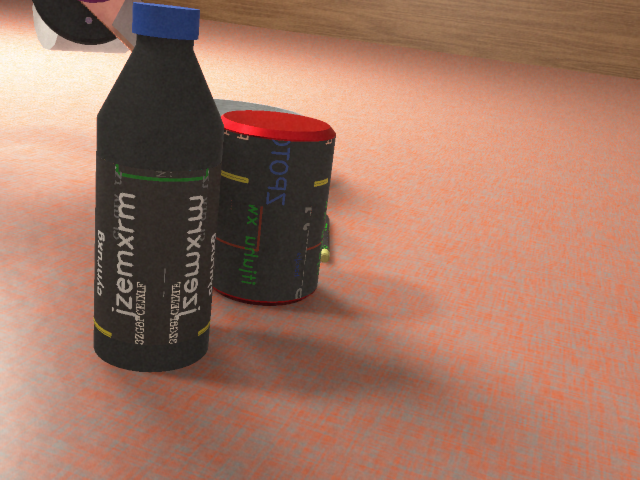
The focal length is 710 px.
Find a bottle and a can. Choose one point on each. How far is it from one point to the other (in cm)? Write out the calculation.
Bottle: at (157, 199), depth ≈ 32.0 cm
Can: at (272, 206), depth ≈ 41.3 cm
Difference across the image ≈ 4.6 cm
Depth difference = 41.3 − 32.0 = 9.3 cm
Distance = √(difference across the image² + depth difference²) = √(4.6² + 9.3²) = 10.4 cm
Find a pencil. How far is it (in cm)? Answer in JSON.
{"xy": [326, 242], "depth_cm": 54.5}
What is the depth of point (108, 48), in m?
0.68
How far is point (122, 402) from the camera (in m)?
0.32
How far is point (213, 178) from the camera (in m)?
0.34
